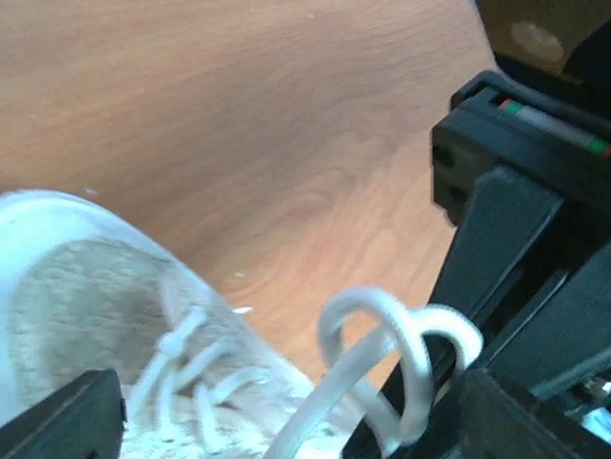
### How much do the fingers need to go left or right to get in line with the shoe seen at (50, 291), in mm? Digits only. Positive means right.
-82

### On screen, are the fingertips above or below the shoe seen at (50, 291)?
below

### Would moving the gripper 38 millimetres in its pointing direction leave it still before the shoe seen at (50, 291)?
yes

